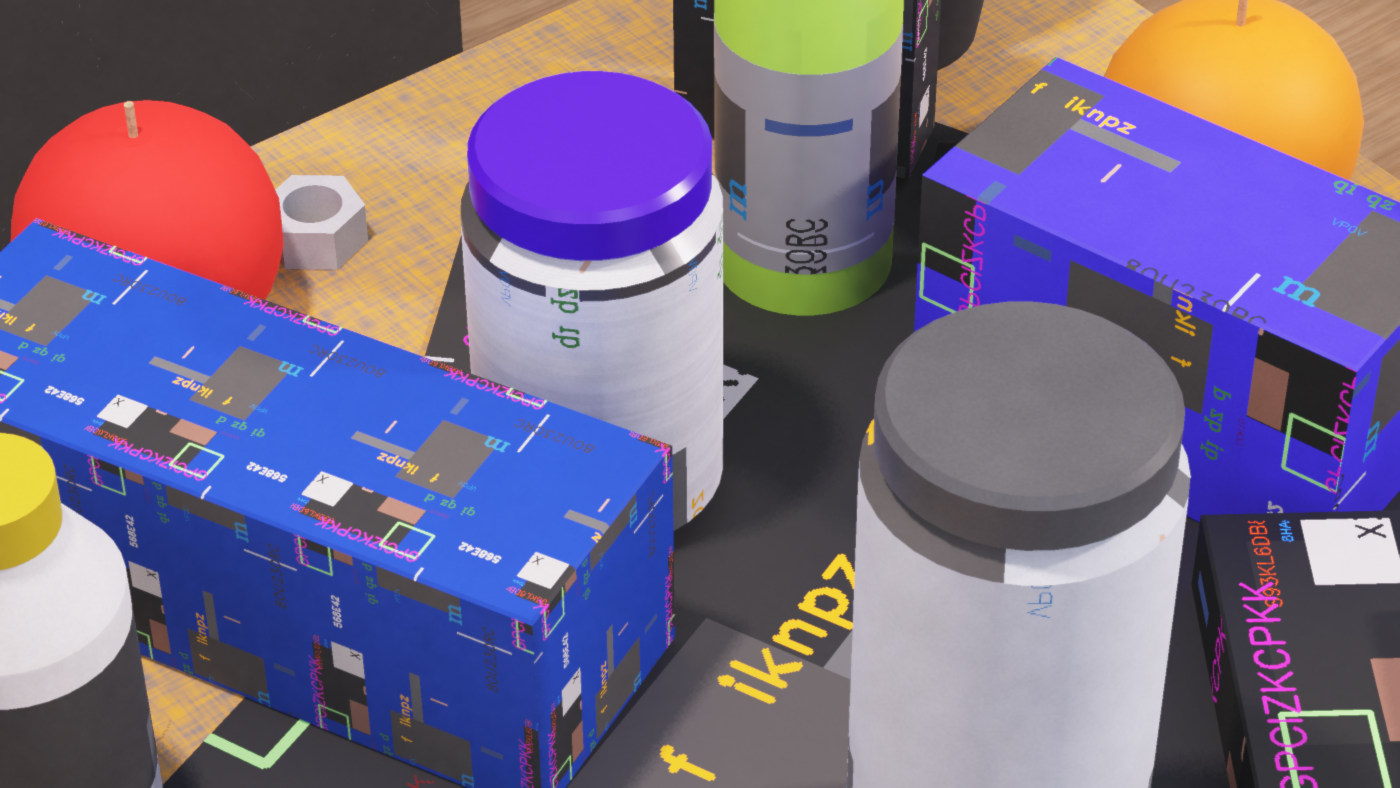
From the lens, the box near (1190, 278) is about 32.6 in away.
Comparing the nut near (331, 219) and the jar near (602, 262), the more distant object is the nut.
From the jar near (602, 262) to the nut near (331, 219) it is 6.6 in.
Taking depth into account, the box near (1190, 278) and the spot at (119, 781) are 11.3 in apart.
